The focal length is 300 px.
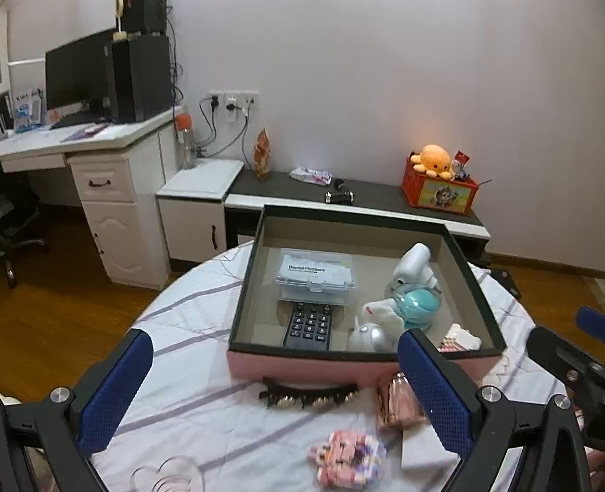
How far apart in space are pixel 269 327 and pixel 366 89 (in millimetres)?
1239

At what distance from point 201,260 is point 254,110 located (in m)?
0.75

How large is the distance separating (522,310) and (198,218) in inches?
45.57

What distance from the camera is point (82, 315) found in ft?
3.46

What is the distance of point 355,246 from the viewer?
0.45m

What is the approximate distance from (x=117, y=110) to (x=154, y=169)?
1.022 ft

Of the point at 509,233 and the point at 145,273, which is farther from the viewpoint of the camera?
the point at 509,233

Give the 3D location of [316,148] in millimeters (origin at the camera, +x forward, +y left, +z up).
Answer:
(1379, -75, 468)

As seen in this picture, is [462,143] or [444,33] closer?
[444,33]

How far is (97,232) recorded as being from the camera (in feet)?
3.49

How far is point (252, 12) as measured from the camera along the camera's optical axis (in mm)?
1000

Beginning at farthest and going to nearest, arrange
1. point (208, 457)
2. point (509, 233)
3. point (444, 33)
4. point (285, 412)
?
1. point (509, 233)
2. point (444, 33)
3. point (285, 412)
4. point (208, 457)

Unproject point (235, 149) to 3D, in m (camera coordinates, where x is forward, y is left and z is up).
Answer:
(1.393, 0.328, 0.480)

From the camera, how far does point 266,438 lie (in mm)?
216

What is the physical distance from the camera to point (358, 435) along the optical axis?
0.21m

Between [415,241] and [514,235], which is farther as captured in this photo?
[514,235]

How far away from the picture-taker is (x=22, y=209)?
1135mm

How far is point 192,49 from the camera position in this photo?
109.4 cm

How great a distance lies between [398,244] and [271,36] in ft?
3.75

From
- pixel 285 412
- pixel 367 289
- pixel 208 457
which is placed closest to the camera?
pixel 208 457

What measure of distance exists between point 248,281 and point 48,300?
1.44 metres

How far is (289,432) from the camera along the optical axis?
0.22 meters

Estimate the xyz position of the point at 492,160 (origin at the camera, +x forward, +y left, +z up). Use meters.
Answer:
(1.328, -1.045, 0.455)
